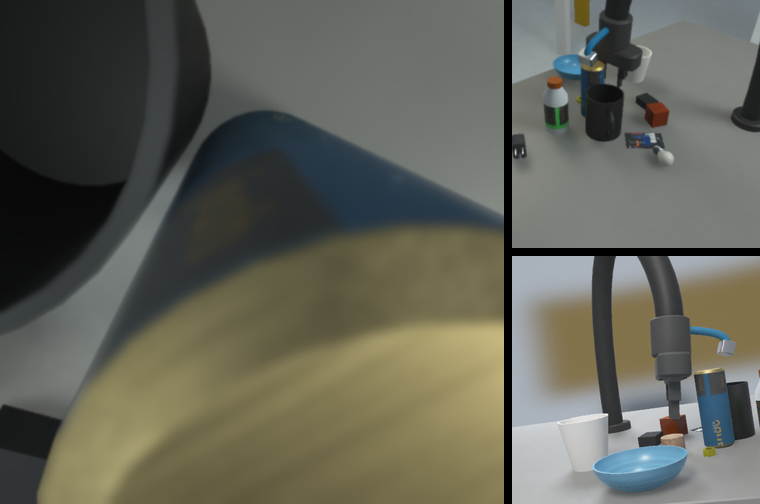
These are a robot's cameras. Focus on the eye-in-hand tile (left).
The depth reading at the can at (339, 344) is 0.9 inches.
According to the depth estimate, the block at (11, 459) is 6.6 inches from the camera.
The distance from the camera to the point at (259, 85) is 5.6 inches.
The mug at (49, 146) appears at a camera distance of 5.7 inches.
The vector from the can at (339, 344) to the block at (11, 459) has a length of 7.4 inches.
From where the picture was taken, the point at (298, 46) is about 5.5 inches away.
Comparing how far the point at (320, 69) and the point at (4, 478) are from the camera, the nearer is the point at (320, 69).
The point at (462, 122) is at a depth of 5.9 inches.
